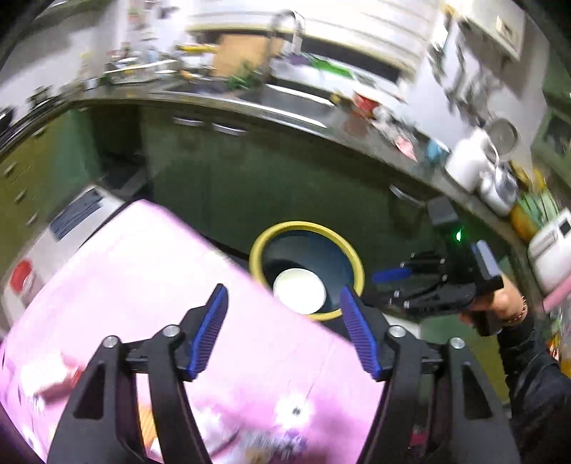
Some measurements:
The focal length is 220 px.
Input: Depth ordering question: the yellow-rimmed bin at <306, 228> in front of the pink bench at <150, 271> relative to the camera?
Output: no
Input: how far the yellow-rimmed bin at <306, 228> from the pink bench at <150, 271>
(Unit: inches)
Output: 13.3 in or so.
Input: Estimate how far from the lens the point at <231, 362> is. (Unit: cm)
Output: Maybe 23.9 cm.
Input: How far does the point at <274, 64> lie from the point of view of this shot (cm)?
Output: 89.7 cm, roughly.
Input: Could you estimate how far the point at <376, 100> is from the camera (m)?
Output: I'd say 0.786 m.
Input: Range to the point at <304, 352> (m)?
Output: Depth: 0.268 m.
